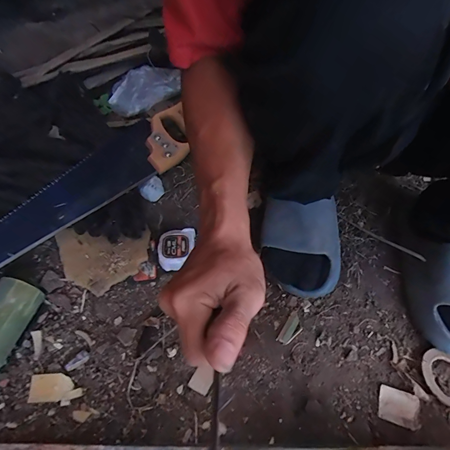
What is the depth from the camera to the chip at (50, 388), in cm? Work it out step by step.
Edge pixels: (29, 388), (74, 386)
Actual size across the line of sight ~ 5.6 cm
Apparent size = sqrt((74 - 29)**2 + (388 - 386)**2) = 45 px
Focal length ~ 310 px
Depth = focal length * actual size / apparent size = 310 * 5.6 / 45 = 38.6 cm
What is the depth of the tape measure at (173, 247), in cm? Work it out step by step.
Edge pixels: (176, 229), (176, 271)
Actual size across the line of sight ~ 6.7 cm
Apparent size = 271 - 229 = 42 px
Depth = focal length * actual size / apparent size = 310 * 6.7 / 42 = 49.5 cm
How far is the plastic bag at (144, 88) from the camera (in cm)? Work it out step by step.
Edge pixels: (111, 108), (178, 70)
Actual size across the line of sight ~ 17.8 cm
Apparent size = sqrt((178 - 111)**2 + (108 - 70)**2) = 77 px
Depth = focal length * actual size / apparent size = 310 * 17.8 / 77 = 71.7 cm
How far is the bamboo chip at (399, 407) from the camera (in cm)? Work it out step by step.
Edge pixels: (381, 384), (419, 428)
Actual size across the line of sight ~ 7.2 cm
Apparent size = sqrt((419 - 381)**2 + (428 - 384)**2) = 58 px
Depth = focal length * actual size / apparent size = 310 * 7.2 / 58 = 38.5 cm
